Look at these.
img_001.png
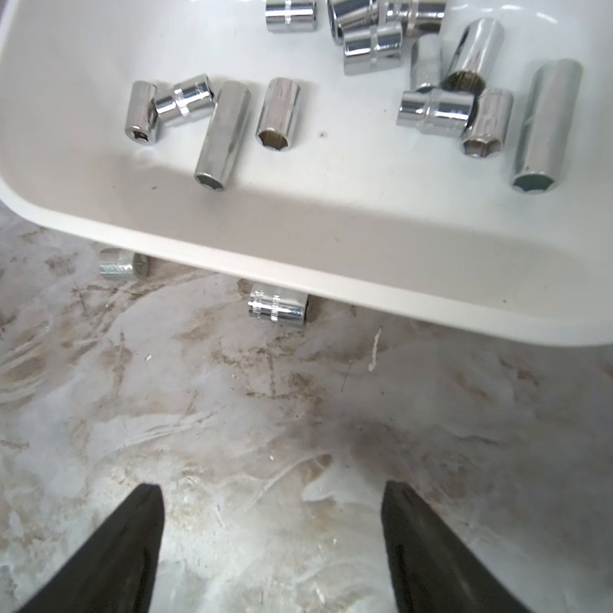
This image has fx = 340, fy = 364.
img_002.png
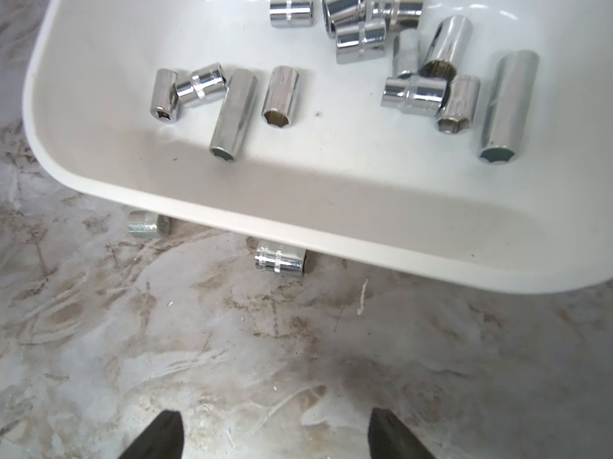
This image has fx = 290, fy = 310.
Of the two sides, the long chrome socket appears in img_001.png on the right.
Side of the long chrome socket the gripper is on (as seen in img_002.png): left
